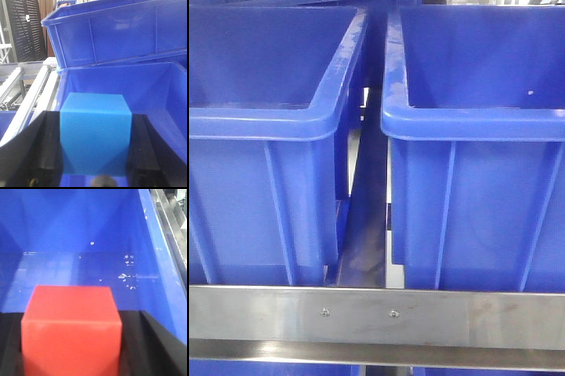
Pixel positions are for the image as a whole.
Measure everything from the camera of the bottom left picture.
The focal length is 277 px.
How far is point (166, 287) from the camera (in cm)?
28.6
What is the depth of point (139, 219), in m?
0.464
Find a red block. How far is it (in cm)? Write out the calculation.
Position in the image: (71, 340)
Opposite edges: (21, 342), (121, 342)
Apparent size = 121 − 21 = 100 px
Physical size ≈ 3.4 cm
Depth = focal length × physical size ÷ apparent size = 277 × 3.4 ÷ 100 = 9.4 cm
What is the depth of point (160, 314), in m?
0.307
